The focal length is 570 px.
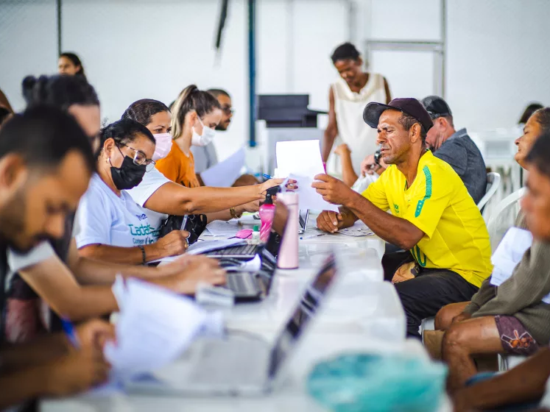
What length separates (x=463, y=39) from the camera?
309 inches

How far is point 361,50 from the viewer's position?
7924mm

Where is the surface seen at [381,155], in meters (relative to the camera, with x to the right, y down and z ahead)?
(0.50, -0.24, 2.68)

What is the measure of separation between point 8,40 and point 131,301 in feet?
25.2

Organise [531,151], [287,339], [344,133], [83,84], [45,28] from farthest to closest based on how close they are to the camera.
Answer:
1. [45,28]
2. [344,133]
3. [83,84]
4. [531,151]
5. [287,339]

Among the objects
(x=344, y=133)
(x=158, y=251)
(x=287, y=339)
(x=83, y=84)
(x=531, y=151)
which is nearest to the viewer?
(x=287, y=339)

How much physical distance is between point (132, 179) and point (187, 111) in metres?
1.30

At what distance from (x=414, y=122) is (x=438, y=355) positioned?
3.47 feet

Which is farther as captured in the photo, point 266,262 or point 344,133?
point 344,133

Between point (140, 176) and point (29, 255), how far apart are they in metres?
1.00

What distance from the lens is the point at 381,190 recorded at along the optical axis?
289cm

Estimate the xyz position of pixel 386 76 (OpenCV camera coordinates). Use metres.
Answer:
(1.53, -1.79, 7.86)

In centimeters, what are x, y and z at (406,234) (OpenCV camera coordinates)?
(54, 12, 233)

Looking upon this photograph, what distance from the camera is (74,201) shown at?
1.13 metres

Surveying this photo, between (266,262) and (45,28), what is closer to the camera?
(266,262)

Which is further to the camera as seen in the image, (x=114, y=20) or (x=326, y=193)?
(x=114, y=20)

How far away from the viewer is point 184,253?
210 cm

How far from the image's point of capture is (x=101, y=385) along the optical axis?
1006 mm

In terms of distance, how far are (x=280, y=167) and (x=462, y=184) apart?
826mm

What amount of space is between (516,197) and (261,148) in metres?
4.12

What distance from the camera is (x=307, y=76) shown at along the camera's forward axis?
8.06m

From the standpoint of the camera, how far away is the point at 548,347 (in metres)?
1.31

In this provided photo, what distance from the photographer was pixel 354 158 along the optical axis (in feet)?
16.0
